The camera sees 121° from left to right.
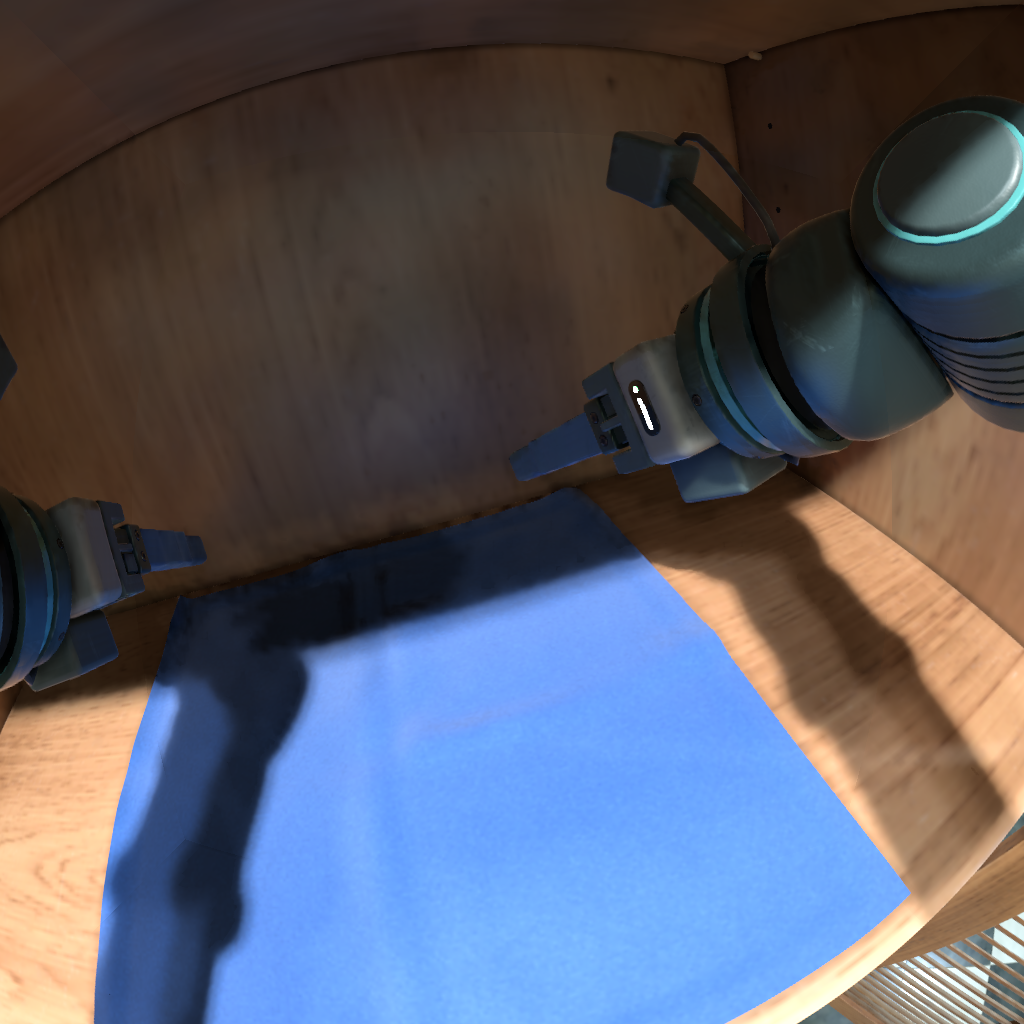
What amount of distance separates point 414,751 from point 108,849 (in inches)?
7.08

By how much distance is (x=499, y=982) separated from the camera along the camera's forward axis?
0.103 metres

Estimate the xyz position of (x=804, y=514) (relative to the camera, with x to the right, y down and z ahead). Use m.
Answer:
(0.201, 0.002, 0.292)

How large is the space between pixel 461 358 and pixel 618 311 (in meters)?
0.114

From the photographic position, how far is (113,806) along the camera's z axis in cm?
16.1

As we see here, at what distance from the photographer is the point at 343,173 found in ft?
0.732

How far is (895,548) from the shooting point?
0.244 meters

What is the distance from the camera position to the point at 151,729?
201 millimetres

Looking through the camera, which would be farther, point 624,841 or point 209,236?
point 209,236

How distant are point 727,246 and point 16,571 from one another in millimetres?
241

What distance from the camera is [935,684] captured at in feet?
0.526

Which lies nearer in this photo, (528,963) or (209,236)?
(528,963)

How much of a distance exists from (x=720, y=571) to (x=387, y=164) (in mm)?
310

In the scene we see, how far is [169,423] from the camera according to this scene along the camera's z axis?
0.261 meters

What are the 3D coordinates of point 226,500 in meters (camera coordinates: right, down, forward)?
(-0.200, -0.008, 0.299)

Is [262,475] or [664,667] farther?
[262,475]

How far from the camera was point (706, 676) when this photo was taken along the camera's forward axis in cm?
19.9

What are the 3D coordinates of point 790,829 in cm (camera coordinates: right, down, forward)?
(10.2, 11.6, 13.0)

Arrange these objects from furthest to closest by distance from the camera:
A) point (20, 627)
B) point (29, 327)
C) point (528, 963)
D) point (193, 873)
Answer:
point (29, 327)
point (193, 873)
point (528, 963)
point (20, 627)

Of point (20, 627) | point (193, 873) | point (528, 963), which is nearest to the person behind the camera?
point (20, 627)

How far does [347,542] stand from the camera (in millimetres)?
341

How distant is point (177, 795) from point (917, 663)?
37.1 centimetres

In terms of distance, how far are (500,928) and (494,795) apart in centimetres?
5.5
